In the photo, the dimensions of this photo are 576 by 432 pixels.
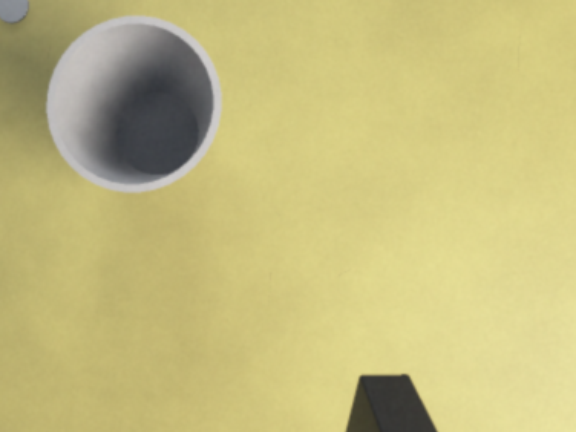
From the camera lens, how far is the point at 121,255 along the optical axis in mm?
335

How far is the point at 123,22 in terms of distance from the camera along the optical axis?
9.95 inches

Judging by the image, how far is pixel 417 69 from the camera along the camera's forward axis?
348 millimetres

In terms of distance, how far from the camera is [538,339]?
1.147ft

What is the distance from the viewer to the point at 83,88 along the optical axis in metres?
0.276

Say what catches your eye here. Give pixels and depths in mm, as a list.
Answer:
- coin (11, 5): 331 mm
- cup (134, 103): 333 mm

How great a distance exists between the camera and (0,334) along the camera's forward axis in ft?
1.079

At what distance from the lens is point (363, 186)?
1.131 feet
